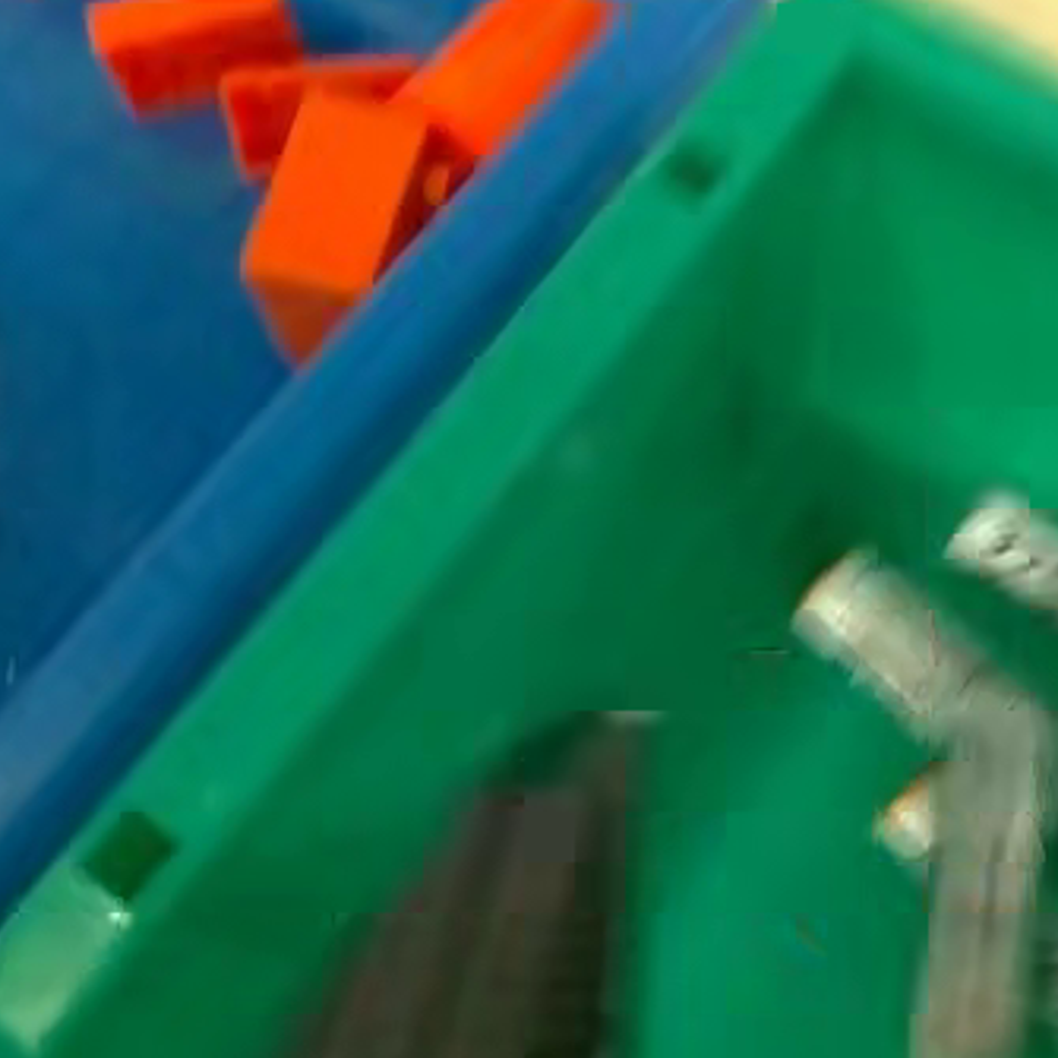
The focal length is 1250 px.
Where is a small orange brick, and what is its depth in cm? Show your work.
Position in the image: (168, 42)
Edge pixels: (108, 65), (288, 5)
Apparent span = sqrt((288 - 108)^2 + (65 - 5)^2) = 190 px
Actual span: about 3.4 cm
Distance from the camera = focal length * actual span / apparent span = 1250 * 3.4 / 190 = 22.4 cm
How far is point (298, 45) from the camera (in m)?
0.236
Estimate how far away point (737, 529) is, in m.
0.198
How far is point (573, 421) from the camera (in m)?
0.129
